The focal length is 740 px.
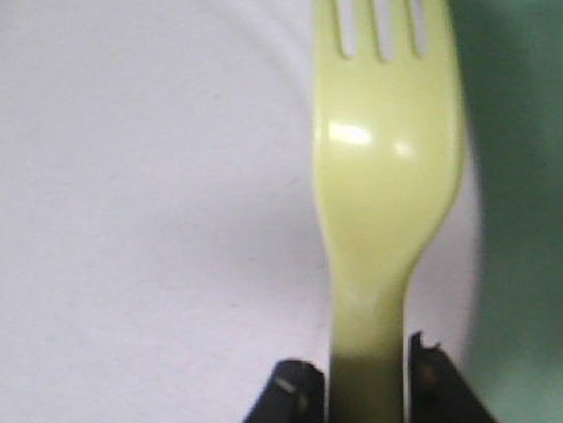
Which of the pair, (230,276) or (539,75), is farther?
(230,276)

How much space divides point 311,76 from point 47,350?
105 millimetres

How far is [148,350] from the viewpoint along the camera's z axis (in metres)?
0.209

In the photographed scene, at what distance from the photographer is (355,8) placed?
0.375 ft

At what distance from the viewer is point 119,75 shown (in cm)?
20.7

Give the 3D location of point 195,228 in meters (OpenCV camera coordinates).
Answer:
(-0.023, 0.005, 0.204)

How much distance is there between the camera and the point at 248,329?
20.2cm

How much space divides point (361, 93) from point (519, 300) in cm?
9.5

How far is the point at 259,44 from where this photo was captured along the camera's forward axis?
0.196 m

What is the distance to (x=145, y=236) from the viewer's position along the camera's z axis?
208 mm

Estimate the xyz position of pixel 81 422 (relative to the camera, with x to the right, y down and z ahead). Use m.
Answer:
(-0.055, 0.058, 0.215)

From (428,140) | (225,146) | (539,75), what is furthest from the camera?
(225,146)

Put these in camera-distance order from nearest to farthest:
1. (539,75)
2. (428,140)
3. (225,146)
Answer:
(428,140)
(539,75)
(225,146)

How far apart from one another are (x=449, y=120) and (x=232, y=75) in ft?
0.325

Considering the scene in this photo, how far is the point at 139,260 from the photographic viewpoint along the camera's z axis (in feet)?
0.684

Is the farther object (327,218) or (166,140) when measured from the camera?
(166,140)

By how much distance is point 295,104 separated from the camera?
0.195 metres

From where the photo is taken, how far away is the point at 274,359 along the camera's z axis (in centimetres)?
20.1

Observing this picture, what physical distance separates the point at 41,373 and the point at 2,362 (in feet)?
0.039

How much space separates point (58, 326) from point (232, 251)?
5.4 cm

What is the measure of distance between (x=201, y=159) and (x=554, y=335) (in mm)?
103

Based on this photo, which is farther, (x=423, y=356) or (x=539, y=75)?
(x=539, y=75)

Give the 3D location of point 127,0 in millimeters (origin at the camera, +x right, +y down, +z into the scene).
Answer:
(-41, -56, 205)
